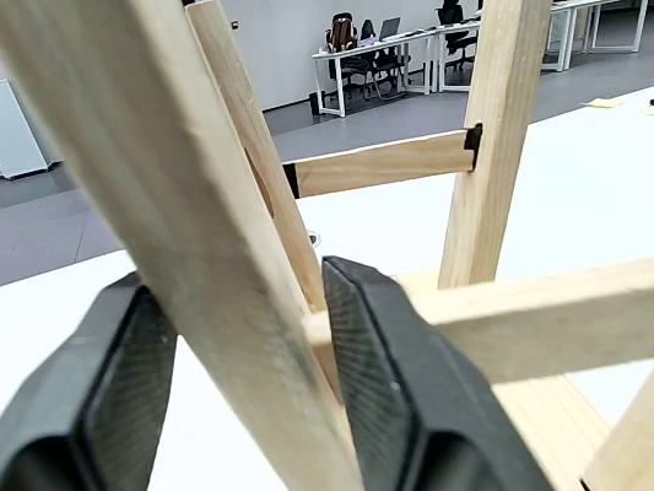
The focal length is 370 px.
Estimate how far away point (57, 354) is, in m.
0.061
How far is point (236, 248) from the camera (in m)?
0.068
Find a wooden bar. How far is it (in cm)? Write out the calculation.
Position in the image: (400, 160)
Edges: (297, 178), (467, 149)
Size in the image = √((467 − 297)² + (178 − 149)²) = 172 px
Actual size ≈ 10.0 cm
Depth = focal length × actual size / size in the image = 370 × 10.0 / 172 = 21.5 cm
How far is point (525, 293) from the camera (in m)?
0.080
